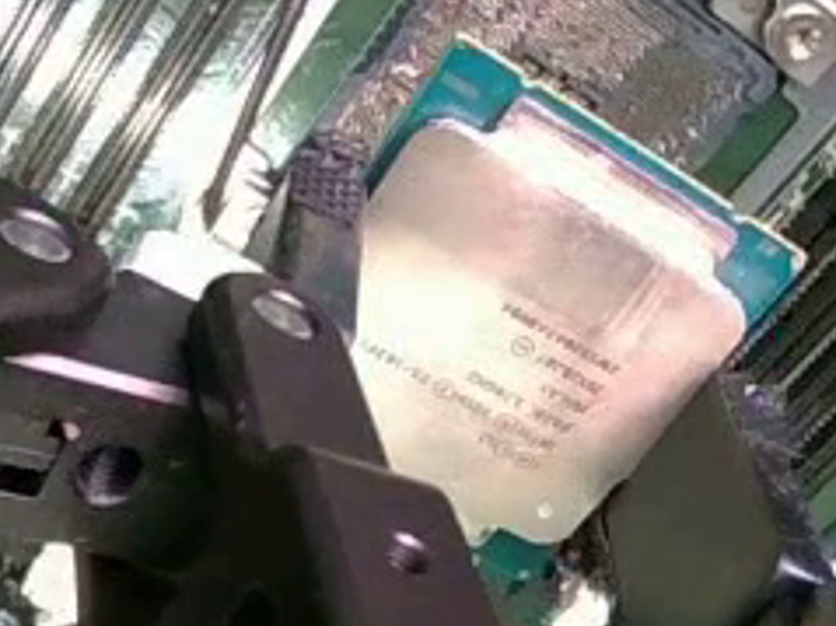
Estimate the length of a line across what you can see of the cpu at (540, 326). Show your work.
Actual size ~ 4.1 cm
Opposite edges: (362, 207), (673, 415)
Size in the image = sqrt((673 - 362)**2 + (415 - 207)**2) = 374 px
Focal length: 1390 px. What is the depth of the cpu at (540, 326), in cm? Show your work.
Distance from the camera = focal length * actual size / size in the image = 1390 * 4.1 / 374 = 15.2 cm
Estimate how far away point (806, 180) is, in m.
0.212
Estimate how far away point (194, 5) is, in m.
0.197
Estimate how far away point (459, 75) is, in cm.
13.8
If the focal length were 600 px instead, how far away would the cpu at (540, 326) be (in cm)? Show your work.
Distance from the camera = focal length * actual size / size in the image = 600 * 4.1 / 374 = 6.6 cm
